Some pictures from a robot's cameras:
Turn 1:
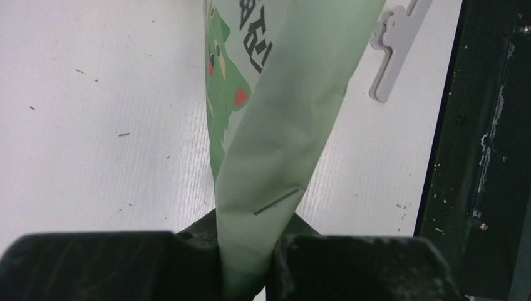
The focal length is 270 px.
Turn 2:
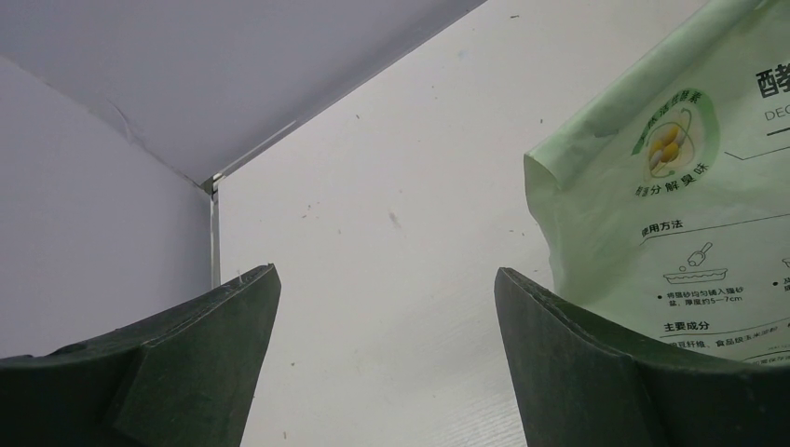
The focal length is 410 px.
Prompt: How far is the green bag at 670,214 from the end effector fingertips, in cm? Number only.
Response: 13.8

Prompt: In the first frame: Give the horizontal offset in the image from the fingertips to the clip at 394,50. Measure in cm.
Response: right: 14.3

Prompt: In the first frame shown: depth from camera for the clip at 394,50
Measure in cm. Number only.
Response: 30.2

